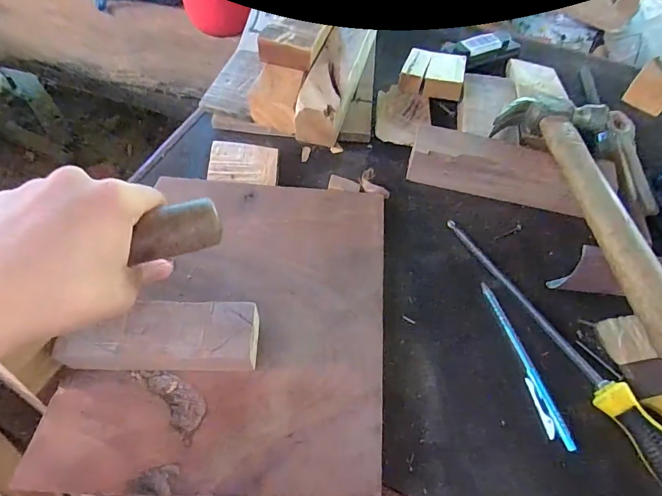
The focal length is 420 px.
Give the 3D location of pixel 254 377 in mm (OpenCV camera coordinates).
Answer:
(-56, 94, 305)

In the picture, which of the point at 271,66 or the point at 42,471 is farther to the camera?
the point at 271,66

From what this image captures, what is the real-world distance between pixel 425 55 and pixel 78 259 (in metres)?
0.45

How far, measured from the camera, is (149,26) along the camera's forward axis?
2.948ft

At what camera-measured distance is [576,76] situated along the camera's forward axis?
1.765 ft

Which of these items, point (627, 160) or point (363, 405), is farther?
point (627, 160)

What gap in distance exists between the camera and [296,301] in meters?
0.34

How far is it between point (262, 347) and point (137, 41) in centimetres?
88.8

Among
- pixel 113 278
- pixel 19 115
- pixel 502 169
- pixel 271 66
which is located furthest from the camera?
pixel 19 115

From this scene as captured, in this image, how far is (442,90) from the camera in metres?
0.48

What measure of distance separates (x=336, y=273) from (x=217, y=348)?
117 mm

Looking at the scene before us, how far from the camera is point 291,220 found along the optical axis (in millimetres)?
378

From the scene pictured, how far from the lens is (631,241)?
315 mm

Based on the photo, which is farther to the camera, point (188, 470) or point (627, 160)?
point (627, 160)

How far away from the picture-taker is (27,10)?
3.158 feet

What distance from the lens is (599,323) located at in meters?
0.35

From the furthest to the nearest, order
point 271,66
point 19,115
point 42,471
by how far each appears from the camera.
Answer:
1. point 19,115
2. point 271,66
3. point 42,471

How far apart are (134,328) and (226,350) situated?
67mm

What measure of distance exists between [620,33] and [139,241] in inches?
29.03

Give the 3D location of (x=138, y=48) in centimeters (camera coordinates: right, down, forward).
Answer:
(-42.8, -44.6, 93.1)

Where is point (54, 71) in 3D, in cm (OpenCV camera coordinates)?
(-69.3, -44.4, 104.7)

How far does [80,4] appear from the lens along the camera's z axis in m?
0.94

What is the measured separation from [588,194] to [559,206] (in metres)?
0.03
